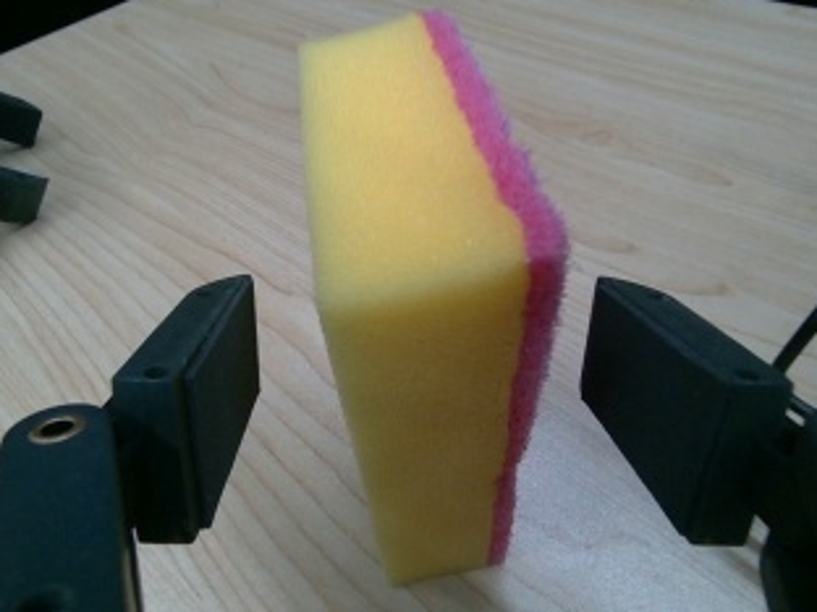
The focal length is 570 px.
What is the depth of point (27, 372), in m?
0.202
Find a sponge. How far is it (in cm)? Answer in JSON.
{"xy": [433, 215], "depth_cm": 6.8}
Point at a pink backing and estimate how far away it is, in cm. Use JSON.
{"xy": [509, 163], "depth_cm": 7.2}
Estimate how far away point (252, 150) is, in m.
0.282
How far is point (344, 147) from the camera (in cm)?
8.0
